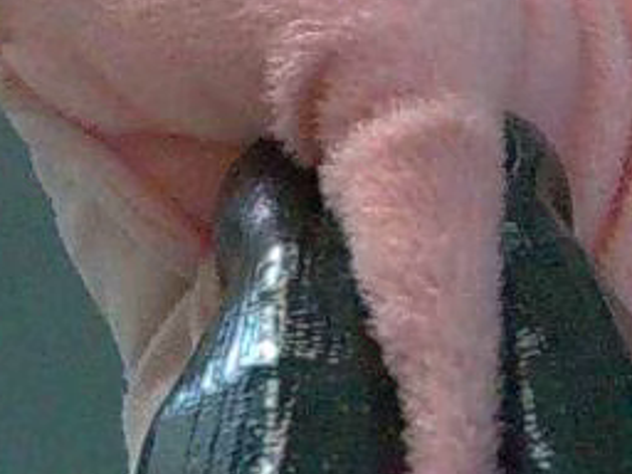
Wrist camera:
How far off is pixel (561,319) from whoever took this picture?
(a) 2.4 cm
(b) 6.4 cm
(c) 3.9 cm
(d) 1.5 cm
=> b
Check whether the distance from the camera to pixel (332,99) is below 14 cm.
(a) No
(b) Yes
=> b
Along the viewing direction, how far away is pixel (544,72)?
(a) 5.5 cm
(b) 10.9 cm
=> b
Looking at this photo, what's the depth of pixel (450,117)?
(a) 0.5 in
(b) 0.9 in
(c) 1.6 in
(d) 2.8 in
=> d
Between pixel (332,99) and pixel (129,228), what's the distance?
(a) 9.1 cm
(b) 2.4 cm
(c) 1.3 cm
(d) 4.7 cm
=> d
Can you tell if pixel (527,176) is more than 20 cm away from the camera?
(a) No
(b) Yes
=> a
